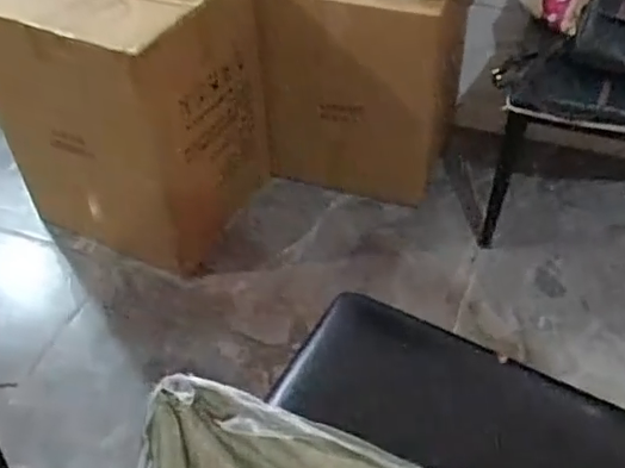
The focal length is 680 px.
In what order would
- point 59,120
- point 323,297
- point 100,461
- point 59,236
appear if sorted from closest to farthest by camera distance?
point 100,461, point 59,120, point 323,297, point 59,236

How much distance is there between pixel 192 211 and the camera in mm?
1679

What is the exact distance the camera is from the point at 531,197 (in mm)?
2059

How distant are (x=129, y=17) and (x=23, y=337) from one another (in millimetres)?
749

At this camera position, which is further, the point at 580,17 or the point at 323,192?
the point at 323,192

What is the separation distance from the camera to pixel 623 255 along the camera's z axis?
179.3 centimetres

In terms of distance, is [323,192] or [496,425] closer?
[496,425]

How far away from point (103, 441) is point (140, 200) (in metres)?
0.560

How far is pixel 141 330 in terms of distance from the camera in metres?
1.588

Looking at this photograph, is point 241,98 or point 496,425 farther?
point 241,98

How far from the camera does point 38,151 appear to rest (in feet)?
5.263

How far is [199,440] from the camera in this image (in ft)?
1.868

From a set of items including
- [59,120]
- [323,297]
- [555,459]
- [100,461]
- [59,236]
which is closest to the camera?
[555,459]

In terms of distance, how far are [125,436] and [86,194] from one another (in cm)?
60.0

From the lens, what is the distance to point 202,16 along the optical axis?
4.705 ft

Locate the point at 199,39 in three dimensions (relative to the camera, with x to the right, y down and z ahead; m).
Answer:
(-0.239, -0.414, 1.434)

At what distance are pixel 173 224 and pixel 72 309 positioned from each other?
30.9 cm

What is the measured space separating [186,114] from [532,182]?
1.192 m

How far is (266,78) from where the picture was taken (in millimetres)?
1732

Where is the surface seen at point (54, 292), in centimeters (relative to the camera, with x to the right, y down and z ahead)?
(-62.1, 14.0, 166.4)

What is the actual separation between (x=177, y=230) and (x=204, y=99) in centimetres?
38.4

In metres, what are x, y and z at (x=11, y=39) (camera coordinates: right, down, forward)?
(-0.603, -0.390, 1.367)

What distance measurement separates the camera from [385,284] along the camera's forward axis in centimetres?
170.8
